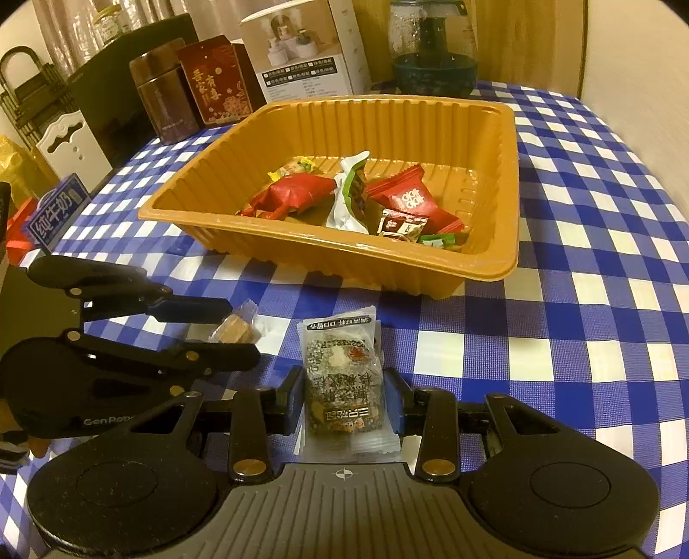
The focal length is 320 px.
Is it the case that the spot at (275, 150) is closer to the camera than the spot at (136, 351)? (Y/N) N
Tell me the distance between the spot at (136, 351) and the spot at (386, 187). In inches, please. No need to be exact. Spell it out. Eight inches
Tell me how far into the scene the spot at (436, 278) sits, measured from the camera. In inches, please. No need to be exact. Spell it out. Seven inches
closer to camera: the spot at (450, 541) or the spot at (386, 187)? The spot at (450, 541)
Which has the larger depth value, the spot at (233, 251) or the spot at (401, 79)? The spot at (401, 79)
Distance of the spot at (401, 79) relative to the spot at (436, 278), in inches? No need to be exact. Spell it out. Fourteen inches
